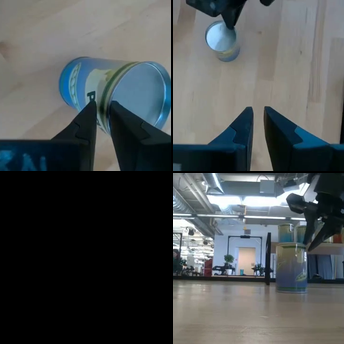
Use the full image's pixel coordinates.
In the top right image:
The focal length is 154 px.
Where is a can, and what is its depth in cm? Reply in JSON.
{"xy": [222, 40], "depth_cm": 31.8}
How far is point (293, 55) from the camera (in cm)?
41.2
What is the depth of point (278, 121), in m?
0.080
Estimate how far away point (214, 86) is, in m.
0.412
